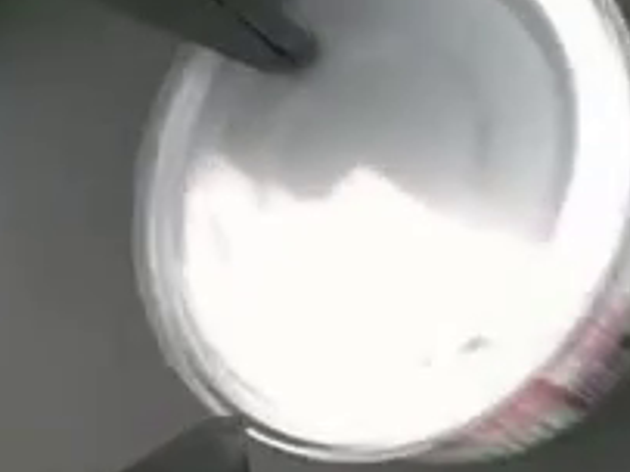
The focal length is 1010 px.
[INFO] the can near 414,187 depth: 14.4 cm
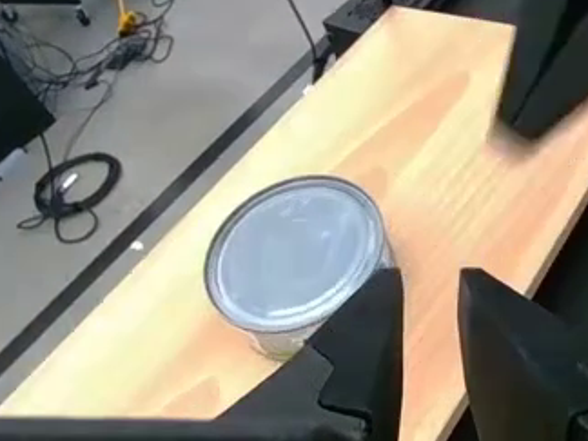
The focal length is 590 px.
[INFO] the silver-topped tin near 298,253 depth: 26.8 cm
